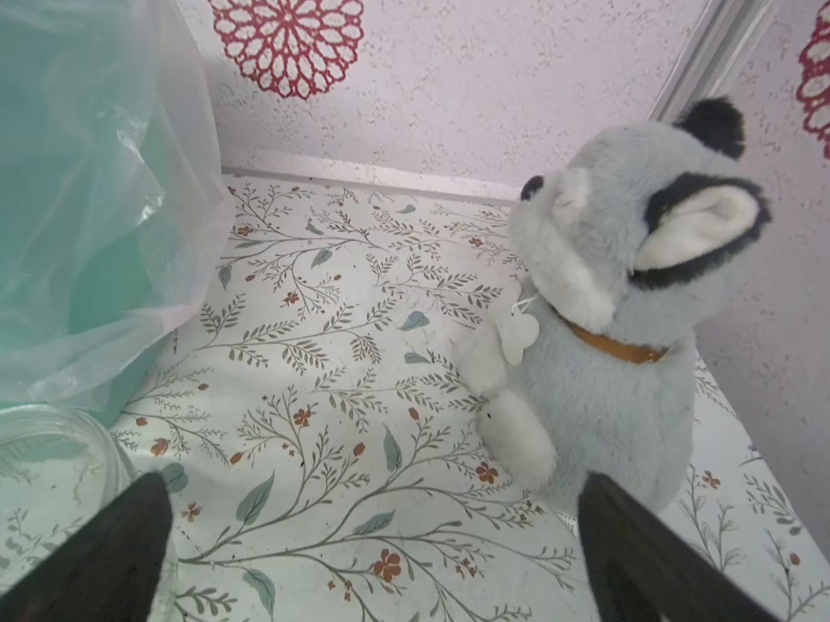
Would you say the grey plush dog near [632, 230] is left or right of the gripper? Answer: right
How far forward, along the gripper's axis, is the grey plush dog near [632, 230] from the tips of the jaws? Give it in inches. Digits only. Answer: 4.6
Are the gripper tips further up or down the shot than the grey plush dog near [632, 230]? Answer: down
